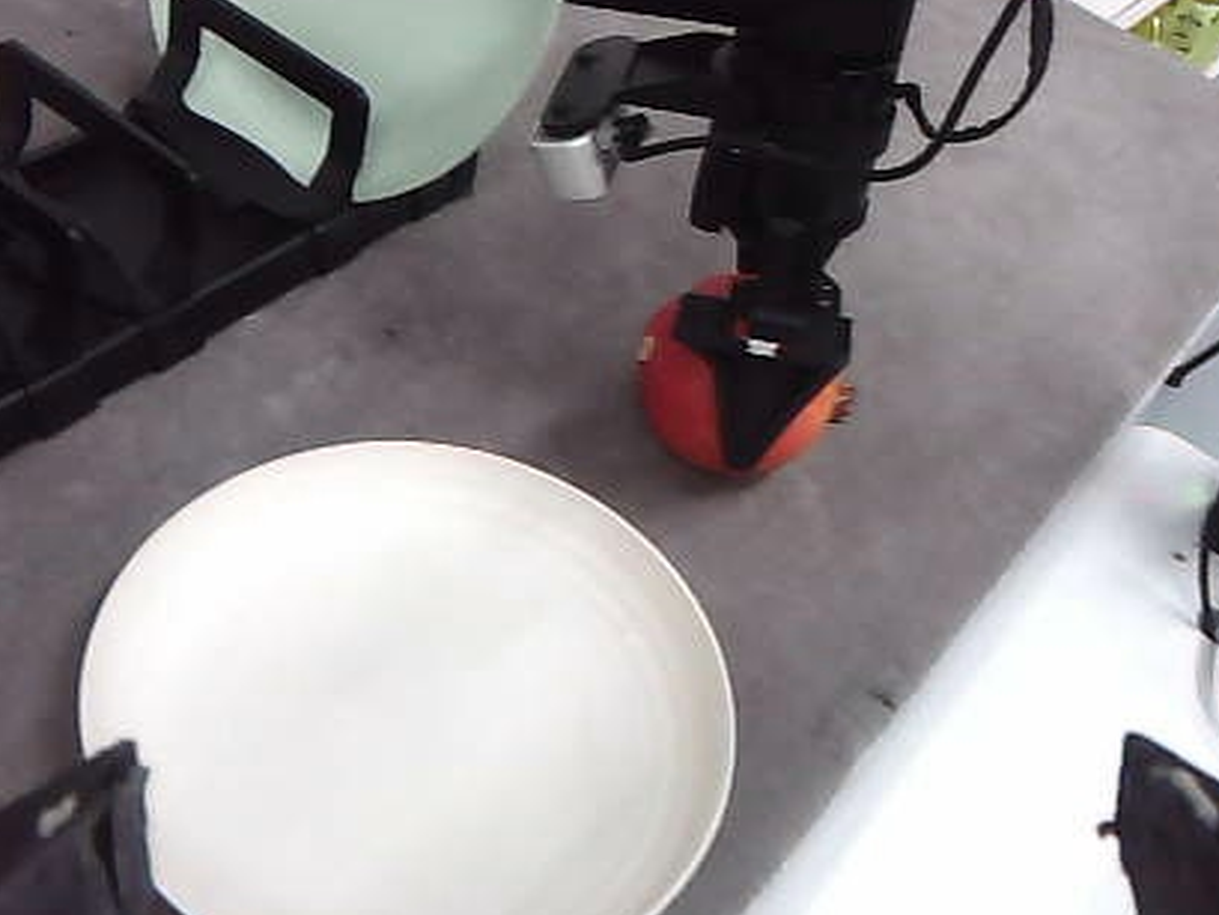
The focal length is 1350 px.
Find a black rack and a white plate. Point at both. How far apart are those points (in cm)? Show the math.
Black rack: at (49, 323), depth: about 48.5 cm
White plate: at (421, 695), depth: about 45.1 cm
Gap across the image: about 18.8 cm
Depth gap = 48.5 - 45.1 = 3.4 cm
Straight-line distance = sqrt(gap across the image^2 + depth gap^2) = sqrt(18.8^2 + 3.4^2) = 19.1 cm
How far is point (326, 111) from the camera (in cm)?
59.2
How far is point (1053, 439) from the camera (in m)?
0.627
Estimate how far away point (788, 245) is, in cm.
47.4
